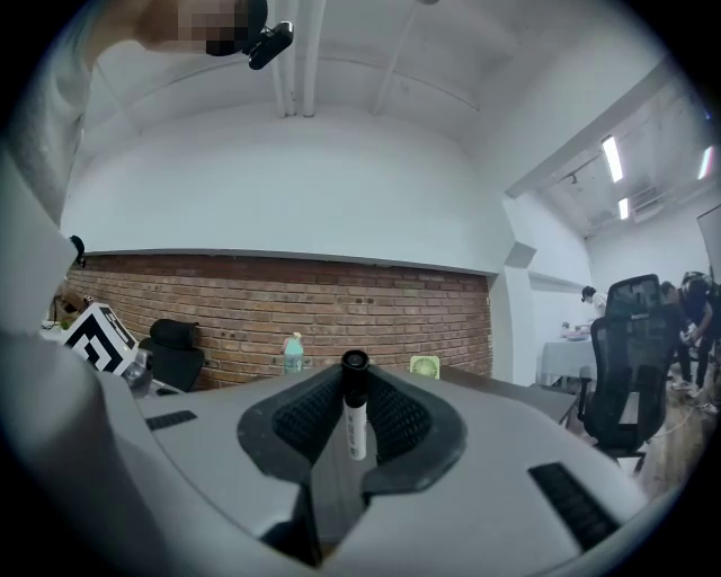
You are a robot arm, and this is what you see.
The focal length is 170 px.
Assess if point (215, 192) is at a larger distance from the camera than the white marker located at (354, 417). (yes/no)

yes

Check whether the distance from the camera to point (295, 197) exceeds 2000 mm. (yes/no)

no

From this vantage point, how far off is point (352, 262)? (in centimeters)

approximately 99.4 cm

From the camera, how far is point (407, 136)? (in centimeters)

approximately 130.0 cm

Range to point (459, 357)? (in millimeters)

approximately 1071 mm

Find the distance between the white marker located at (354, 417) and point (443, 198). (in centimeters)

approximately 147.7 cm

